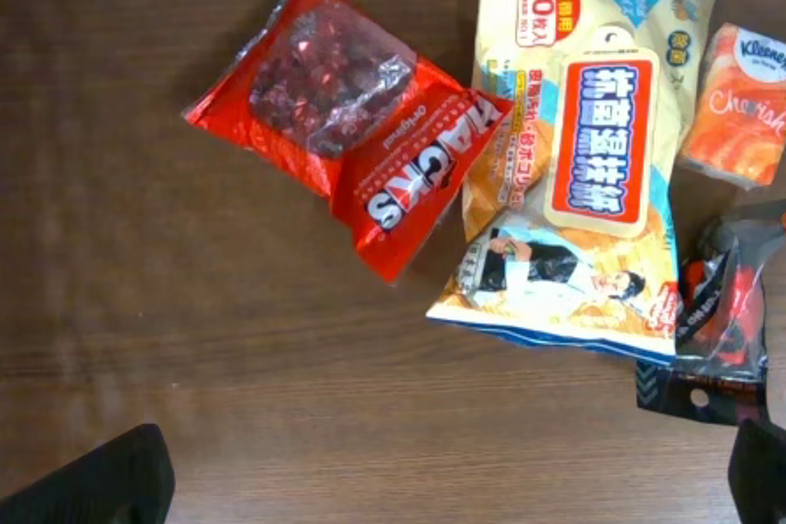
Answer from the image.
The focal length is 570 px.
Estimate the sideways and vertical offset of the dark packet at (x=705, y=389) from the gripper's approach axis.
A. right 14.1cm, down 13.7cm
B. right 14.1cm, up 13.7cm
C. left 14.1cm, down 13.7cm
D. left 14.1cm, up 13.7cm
A. right 14.1cm, down 13.7cm
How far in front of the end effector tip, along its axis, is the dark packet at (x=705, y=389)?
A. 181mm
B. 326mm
A. 181mm
